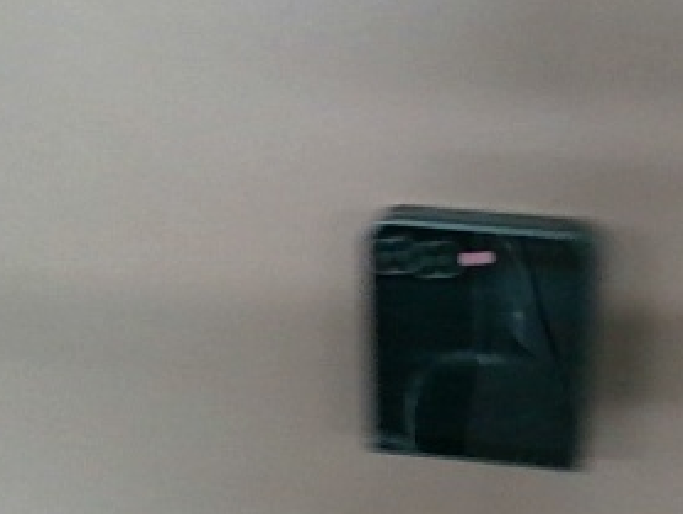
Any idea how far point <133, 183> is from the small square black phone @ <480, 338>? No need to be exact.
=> 123 millimeters
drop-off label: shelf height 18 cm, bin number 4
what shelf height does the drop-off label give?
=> 18 cm
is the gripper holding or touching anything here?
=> no gripper is visible in the photo, so nothing can be seen being held or touched.
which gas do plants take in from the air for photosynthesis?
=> carbon dioxide
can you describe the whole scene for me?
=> a dark, glossy, squarish object that looks like a folded phone sits on a plain beige-grey surface. it has a small pink mark near the top and some faint reflections on its shiny face. the picture is a bit blurry and nothing else stands out.
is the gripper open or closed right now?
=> can't tell, no gripper in view
